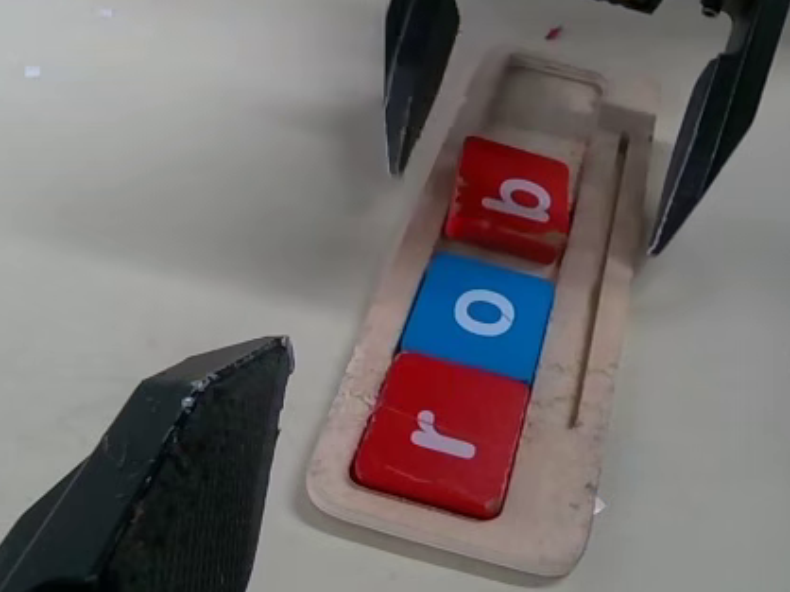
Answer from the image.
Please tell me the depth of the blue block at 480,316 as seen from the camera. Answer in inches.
6.4

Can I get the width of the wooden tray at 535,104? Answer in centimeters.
5.8

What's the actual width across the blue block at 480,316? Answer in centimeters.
2.9

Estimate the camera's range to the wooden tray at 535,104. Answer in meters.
0.223

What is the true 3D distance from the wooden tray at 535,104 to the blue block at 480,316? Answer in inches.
3.5

